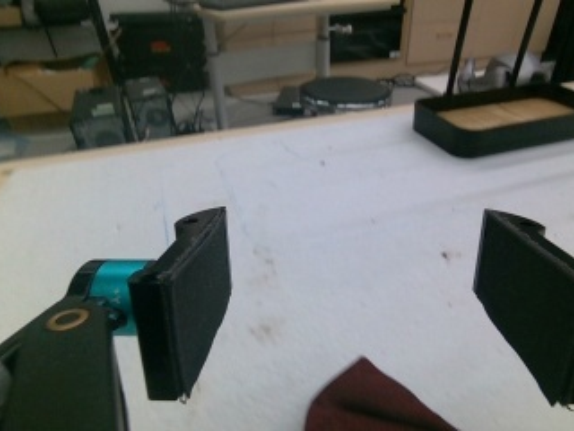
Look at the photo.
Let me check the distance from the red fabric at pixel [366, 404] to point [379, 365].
2.2cm.
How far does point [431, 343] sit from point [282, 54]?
189.3cm.
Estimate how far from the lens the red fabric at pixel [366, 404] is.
17.1cm.
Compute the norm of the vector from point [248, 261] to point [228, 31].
241.9cm.
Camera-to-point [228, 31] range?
236.8cm.
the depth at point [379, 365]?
18.7cm.
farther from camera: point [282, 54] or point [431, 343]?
Point [282, 54].
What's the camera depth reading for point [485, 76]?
219.7cm.
